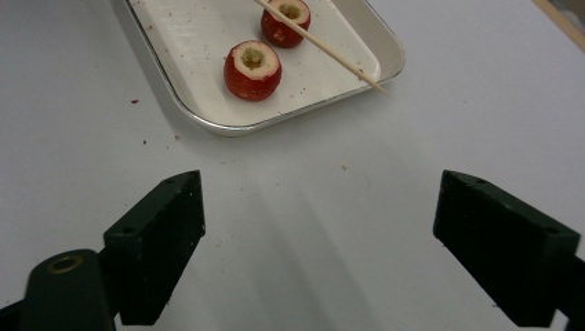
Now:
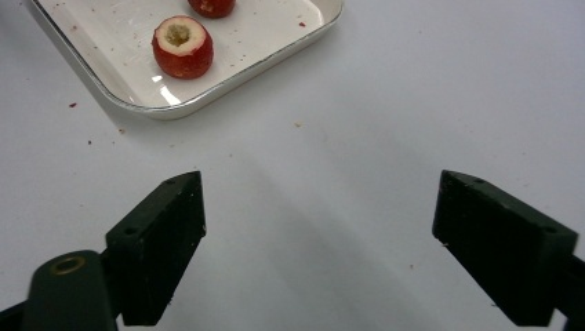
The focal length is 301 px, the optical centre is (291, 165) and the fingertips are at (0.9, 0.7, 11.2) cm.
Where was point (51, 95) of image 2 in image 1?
[116, 88]
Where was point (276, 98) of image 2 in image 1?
[327, 137]
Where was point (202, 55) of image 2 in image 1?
[270, 83]
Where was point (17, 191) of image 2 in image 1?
[65, 176]
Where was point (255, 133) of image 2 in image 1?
[303, 167]
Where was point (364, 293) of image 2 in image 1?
out of view
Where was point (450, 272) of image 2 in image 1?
out of view
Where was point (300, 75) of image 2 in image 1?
[351, 119]
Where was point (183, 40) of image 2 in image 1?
[254, 63]
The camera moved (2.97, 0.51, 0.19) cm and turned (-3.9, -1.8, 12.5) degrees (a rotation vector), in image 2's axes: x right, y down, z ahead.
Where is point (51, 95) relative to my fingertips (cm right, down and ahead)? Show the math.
Match in image 1: (116, 88)
Lens distortion: small
Corrected for the turn = (116, 88) rotated by (3.9, 1.8, -12.5) degrees = (111, 107)
Disparity in x = 111 − 51 = 60 px
Pixels from centre = 111 − 291 = -180 px
Depth = (focal length × move right − pixels from centre × move ahead) ÷ disparity = (301 × 2.97 − (-180) × 0.19) ÷ 60 = (893.97 − (-34.2)) ÷ 60 = 928.17 ÷ 60 = 15.5 cm
Right of the camera = (x − centre x) × depth ÷ focal length = (51 − 291) × 15.5 ÷ 301 = -12.4 cm
Down from the camera = (y − centre y) × depth ÷ focal length = (95 − 165) × 15.5 ÷ 301 = -3.6 cm
Offset = (right, down, depth) − fingertips = (-12.4, -3.6, 15.5) − (0.9, 0.7, 11.2) = (-13.3, -4.3, 4.3) cm
Is that point where the fingertips would close? no
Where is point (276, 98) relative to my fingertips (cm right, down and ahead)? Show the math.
Match in image 1: (327, 137)
Lens distortion: small
Corrected for the turn = (327, 137) rotated by (3.9, 1.8, -12.5) degrees = (328, 108)
Disparity in x = 328 − 276 = 52 px
Pixels from centre = 328 − 291 = 37 px
Depth = (focal length × move right − pixels from centre × move ahead) ÷ disparity = (301 × 2.97 − 37 × 0.19) ÷ 52 = (893.97 − 7.03) ÷ 52 = 886.94 ÷ 52 = 17.1 cm
Right of the camera = (x − centre x) × depth ÷ focal length = (276 − 291) × 17.1 ÷ 301 = -0.9 cm
Down from the camera = (y − centre y) × depth ÷ focal length = (98 − 165) × 17.1 ÷ 301 = -3.8 cm
Offset = (right, down, depth) − fingertips = (-0.9, -3.8, 17.1) − (0.9, 0.7, 11.2) = (-1.8, -4.5, 5.9) cm
Is that point where the fingertips would close? no
